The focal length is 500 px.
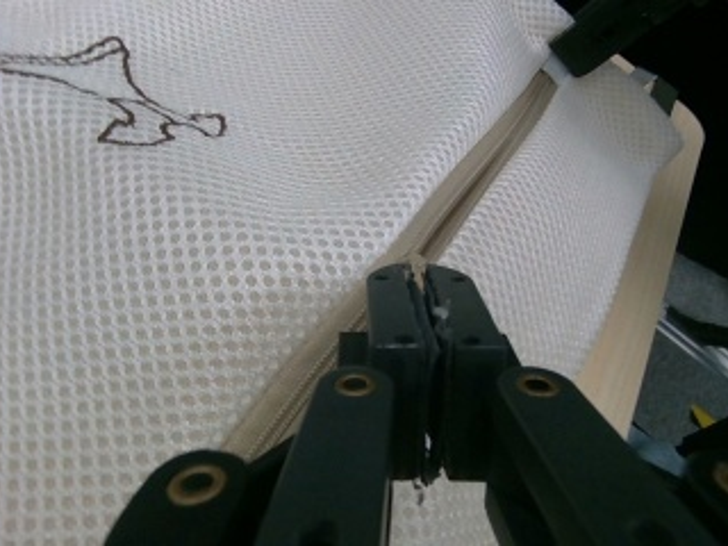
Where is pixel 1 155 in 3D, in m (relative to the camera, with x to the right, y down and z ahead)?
(-0.106, -0.034, 0.146)

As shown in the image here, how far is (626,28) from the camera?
236mm

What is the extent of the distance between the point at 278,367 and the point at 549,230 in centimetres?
12.9

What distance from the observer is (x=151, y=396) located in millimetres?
115

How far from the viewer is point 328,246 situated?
0.149 m

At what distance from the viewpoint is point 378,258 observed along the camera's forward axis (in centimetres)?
15.6

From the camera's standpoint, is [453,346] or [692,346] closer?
[453,346]

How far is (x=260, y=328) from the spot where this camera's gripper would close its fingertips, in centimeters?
4.3

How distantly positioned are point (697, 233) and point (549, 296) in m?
1.225

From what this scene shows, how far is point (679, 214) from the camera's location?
0.305 m

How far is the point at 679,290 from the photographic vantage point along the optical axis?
123.7 cm

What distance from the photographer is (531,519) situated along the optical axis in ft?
0.216

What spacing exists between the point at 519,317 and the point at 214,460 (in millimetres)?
141

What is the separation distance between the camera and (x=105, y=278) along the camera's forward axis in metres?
0.131

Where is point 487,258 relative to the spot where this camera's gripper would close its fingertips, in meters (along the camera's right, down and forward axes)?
(0.033, -0.013, 0.066)

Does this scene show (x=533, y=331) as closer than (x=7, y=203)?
No

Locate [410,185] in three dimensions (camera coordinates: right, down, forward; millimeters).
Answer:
(16, -31, 173)

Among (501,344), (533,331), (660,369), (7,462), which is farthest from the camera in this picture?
(660,369)

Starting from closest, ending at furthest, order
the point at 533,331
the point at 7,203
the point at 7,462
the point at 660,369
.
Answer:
the point at 7,462 → the point at 7,203 → the point at 533,331 → the point at 660,369

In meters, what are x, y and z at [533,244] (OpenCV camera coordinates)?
(0.067, -0.011, 0.193)

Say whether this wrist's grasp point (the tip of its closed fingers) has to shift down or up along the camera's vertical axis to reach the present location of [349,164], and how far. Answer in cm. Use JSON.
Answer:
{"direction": "up", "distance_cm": 4.8}

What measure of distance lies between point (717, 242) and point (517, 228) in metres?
1.261

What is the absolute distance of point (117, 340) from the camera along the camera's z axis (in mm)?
121

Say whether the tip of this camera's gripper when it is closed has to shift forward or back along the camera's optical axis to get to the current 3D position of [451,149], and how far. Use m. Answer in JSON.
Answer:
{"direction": "forward", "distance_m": 0.075}

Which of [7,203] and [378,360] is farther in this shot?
[7,203]

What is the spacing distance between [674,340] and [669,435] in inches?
10.11

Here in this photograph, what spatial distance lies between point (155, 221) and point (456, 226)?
0.100m
